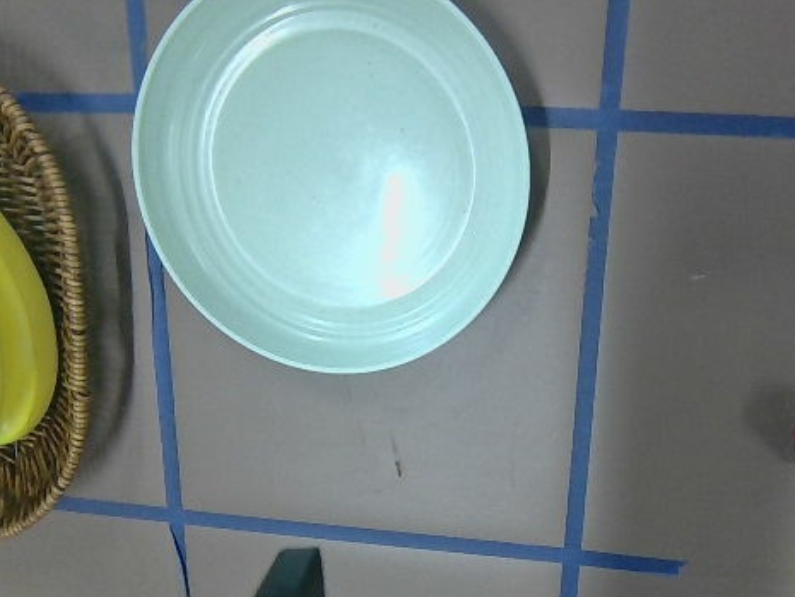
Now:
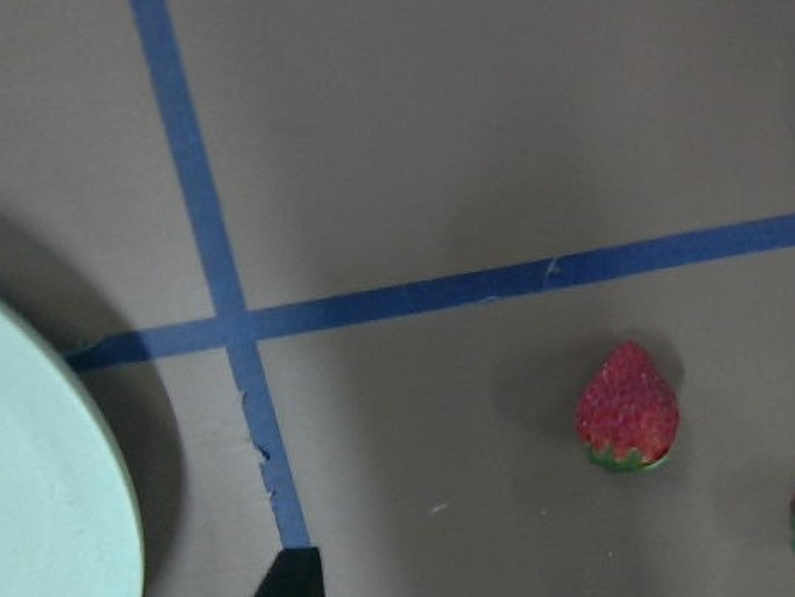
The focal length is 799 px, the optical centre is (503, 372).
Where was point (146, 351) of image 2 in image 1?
[546, 122]
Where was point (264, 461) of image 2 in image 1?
[594, 215]
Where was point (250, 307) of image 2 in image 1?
[621, 107]
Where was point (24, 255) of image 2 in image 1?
[496, 43]
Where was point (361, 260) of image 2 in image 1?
[702, 92]
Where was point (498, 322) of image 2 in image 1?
[776, 153]
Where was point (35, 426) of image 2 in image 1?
[467, 152]
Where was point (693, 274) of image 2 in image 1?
out of view
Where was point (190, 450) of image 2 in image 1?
[550, 196]
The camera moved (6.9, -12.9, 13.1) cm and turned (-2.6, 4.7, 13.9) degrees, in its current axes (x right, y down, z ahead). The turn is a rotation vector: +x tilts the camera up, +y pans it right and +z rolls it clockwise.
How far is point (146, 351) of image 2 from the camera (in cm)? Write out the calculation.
Same point in image 1: (546, 122)
Lens distortion: small
With the camera's turn undone = (546, 122) rotated by (2.6, -4.7, -13.9) degrees = (414, 86)
Disparity in x = 414 - 146 = 268 px
Pixels from centre = 414 - 503 = -89 px
Depth = (focal length * move right - pixels from centre * move ahead) / disparity = (799 * 6.9 - (-89) * 13.1) / 268 = (5513.1 - (-1165.9)) / 268 = 6679 / 268 = 24.9 cm
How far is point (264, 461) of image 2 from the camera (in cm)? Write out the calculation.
Same point in image 1: (594, 215)
Lens distortion: small
With the camera's turn undone = (594, 215) rotated by (2.6, -4.7, -13.9) degrees = (484, 168)
Disparity in y = 168 - 461 = -293 px
Pixels from centre = 168 - 372 = -204 px
Depth = (focal length * move down - pixels from centre * move ahead) / disparity = (799 * (-12.9) - (-204) * 13.1) / (-293) = (-10307.1 - (-2672.4)) / (-293) = -7634.7 / (-293) = 26.1 cm
